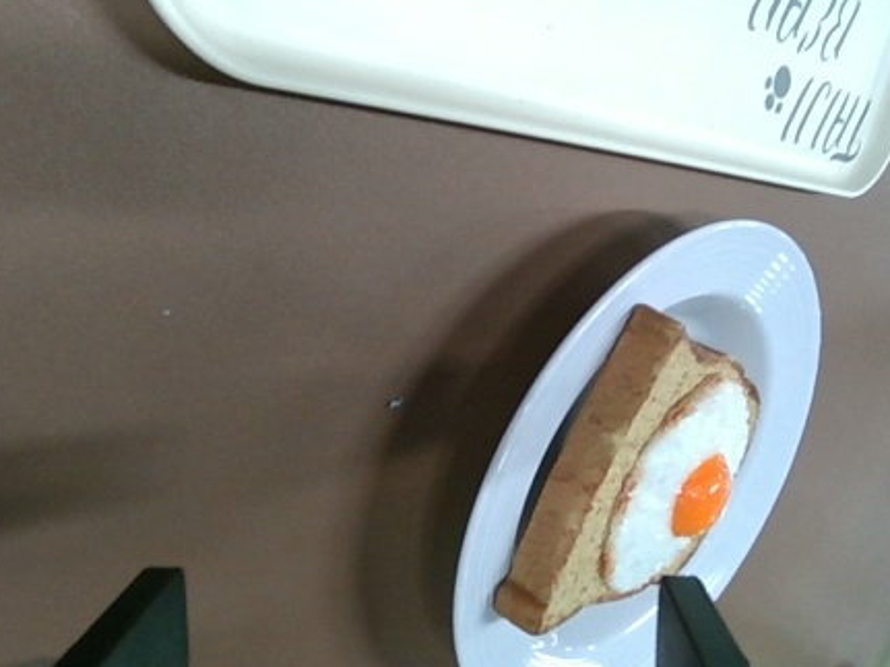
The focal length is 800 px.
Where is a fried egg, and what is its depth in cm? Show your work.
Position in the image: (676, 494)
Endpoints: (620, 593), (738, 382)
Apparent size = sqrt((738 - 620)^2 + (593 - 382)^2) = 242 px
Real size ≈ 9.4 cm
Distance = focal length * real size / apparent size = 800 * 9.4 / 242 = 31.1 cm
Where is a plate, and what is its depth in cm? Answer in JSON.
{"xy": [736, 281], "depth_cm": 30.8}
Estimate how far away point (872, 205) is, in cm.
44.0
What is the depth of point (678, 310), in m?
0.301
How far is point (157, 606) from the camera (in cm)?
13.6
